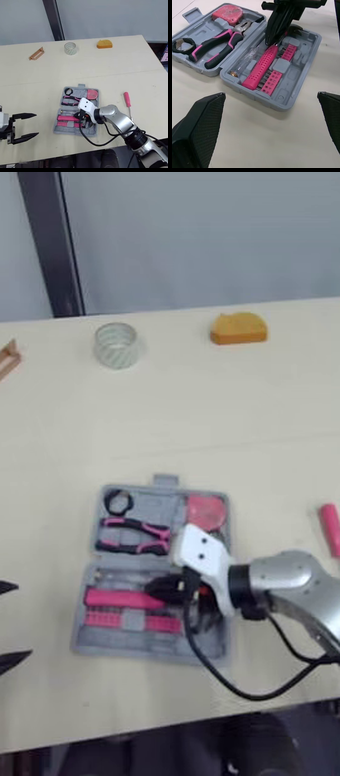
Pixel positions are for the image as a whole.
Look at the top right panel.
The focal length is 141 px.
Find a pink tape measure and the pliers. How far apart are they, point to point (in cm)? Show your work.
Pink tape measure: at (227, 12), depth: about 31.0 cm
Pliers: at (224, 37), depth: about 26.5 cm
Gap in the image plane: about 7.1 cm
Depth gap = 31.0 - 26.5 = 4.5 cm
Distance = sqrt(gap in the image plane^2 + depth gap^2) = sqrt(7.1^2 + 4.5^2) = 8.4 cm
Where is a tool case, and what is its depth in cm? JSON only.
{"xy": [300, 70], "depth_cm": 23.7}
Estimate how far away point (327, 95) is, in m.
0.092
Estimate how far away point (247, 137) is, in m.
0.175
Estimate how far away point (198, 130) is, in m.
0.063
